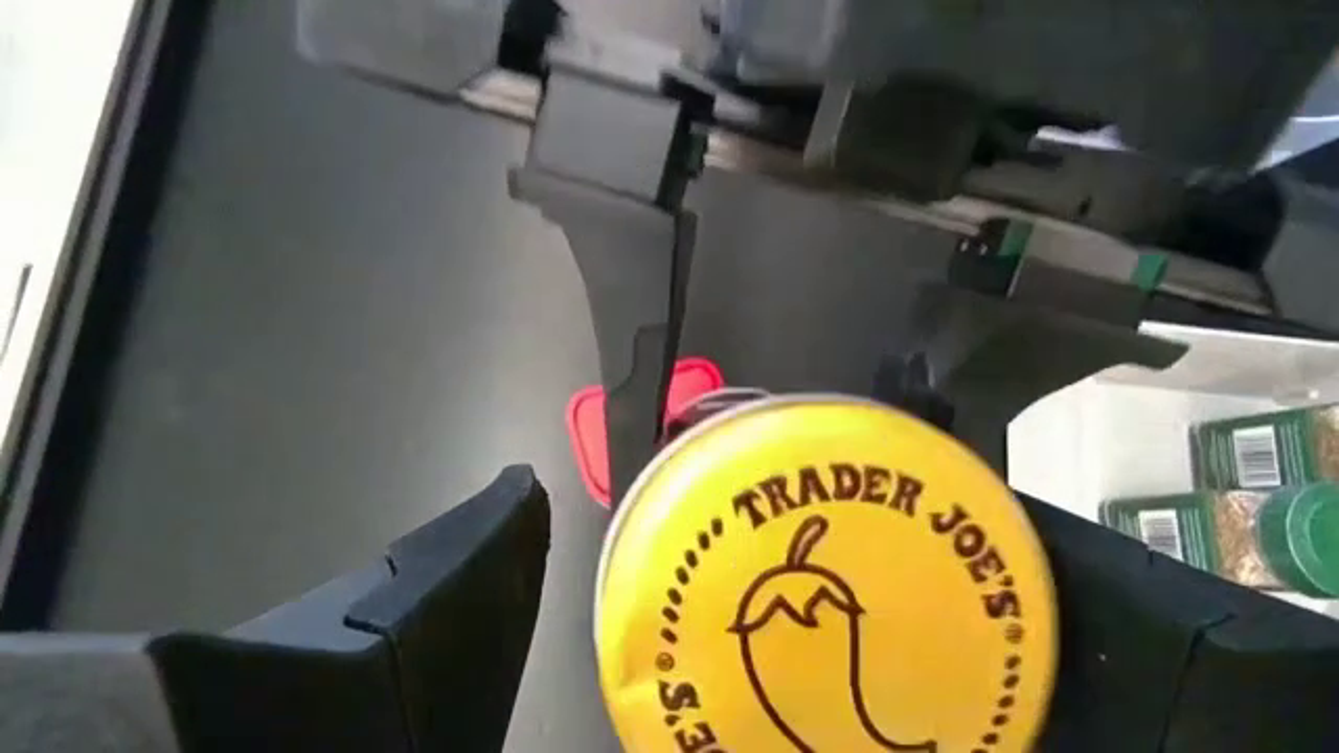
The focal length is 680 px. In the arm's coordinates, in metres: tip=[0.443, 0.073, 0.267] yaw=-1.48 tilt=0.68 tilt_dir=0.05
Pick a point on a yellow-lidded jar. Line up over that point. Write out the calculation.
Yellow-lidded jar: at (825, 595)
Spot straight below the gripper: (738, 501)
Gap right in the image ≈ 0.004 m
Gap up in the image ≈ -0.016 m
Image right, in the arm's axes = (cos(yaw), sin(yaw)) = (cos(-1.48), sin(-1.48)) = (0.091, -0.996)
Image up, in the arm's axes = (-sin(yaw), cos(yaw)) = (0.996, 0.091)
Move = gap right × image right + gap up × image up = 0.004 × (0.091, -0.996) + (-0.016) × (0.996, 0.091) = (-0.016, -0.005) m
New position = tip + move = (0.443, 0.073) + (-0.016, -0.005) = (0.427, 0.068) m
Length of the move = √((-0.016)² + (-0.005)²) = 0.017 m
Lined up already (within 0.02 m)? 0.017 < 0.02, so yes
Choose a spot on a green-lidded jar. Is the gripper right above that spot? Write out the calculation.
Green-lidded jar: at (1258, 536)
Spot straight below the gripper: (738, 501)
Gap right in the image ≈ 0.228 m
Gap up in the image ≈ 0.011 m (measured in the arm's xy plane; from this camera angle, the point appears below the landing spot)
Image right, in the arm's axes = (cos(yaw), sin(yaw)) = (cos(-1.48), sin(-1.48)) = (0.091, -0.996)
Image up, in the arm's axes = (-sin(yaw), cos(yaw)) = (0.996, 0.091)
Move = gap right × image right + gap up × image up = 0.228 × (0.091, -0.996) + 0.011 × (0.996, 0.091) = (0.032, -0.226) m
New position = tip + move = (0.443, 0.073) + (0.032, -0.226) = (0.475, -0.153) m
Length of the move = √(0.032² + (-0.226)²) = 0.228 m
Lined up (within 0.02 m)? 0.228 ≥ 0.02, so no
